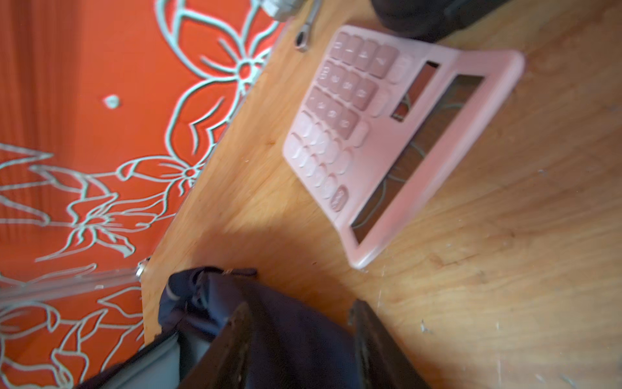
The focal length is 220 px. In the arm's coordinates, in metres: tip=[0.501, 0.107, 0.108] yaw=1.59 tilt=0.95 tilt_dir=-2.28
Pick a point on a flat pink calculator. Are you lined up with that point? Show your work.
Flat pink calculator: pixel (387, 135)
Going straight down, the gripper lands at: (389, 271)
Error right in the picture ≈ 0.016 m
Error up in the picture ≈ 0.084 m
Picture right, in the arm's axes = (cos(yaw), sin(yaw)) = (cos(1.59), sin(1.59)) = (-0.019, 1.000)
Picture up, in the arm's axes = (-sin(yaw), cos(yaw)) = (-1.000, -0.019)
Move = error right · picture right + error up · picture up = 0.016 · (-0.019, 1.000) + 0.084 · (-1.000, -0.019) = (-0.084, 0.014) m
Goal = tip + move = (0.501, 0.107) + (-0.084, 0.014) = (0.417, 0.121) m
Distance to move = √((-0.084)² + 0.014²) = 0.085 m
Lined up (within 0.02 m)? 0.085 ≥ 0.02, so no
